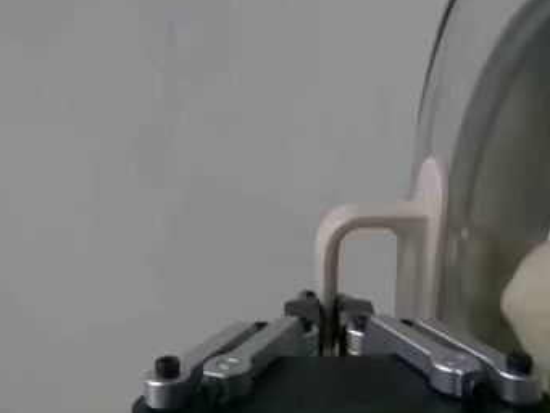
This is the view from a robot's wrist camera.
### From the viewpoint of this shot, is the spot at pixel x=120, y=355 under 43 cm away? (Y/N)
N

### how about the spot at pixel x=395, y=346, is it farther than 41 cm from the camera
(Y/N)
N

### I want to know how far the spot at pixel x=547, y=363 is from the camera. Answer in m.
around 0.270 m

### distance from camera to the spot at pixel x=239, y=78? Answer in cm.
around 52.5 cm

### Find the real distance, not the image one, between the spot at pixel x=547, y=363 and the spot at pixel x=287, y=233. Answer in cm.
around 31.5 cm

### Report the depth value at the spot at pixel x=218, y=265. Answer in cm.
around 56.3 cm

